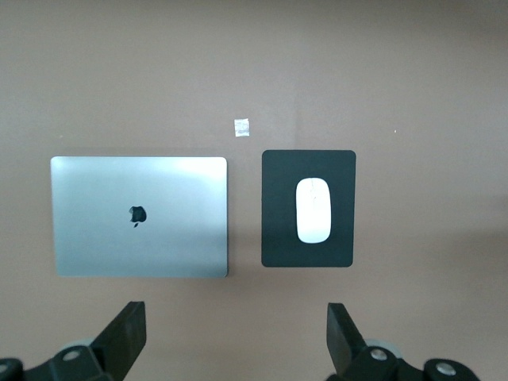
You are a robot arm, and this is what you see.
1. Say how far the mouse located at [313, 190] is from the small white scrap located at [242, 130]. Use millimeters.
About 160mm
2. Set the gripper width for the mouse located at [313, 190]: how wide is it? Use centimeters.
About 6.0cm
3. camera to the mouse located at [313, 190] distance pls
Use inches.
About 21.0in
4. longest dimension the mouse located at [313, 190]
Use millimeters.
About 114mm
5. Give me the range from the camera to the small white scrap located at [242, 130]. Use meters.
About 0.527m
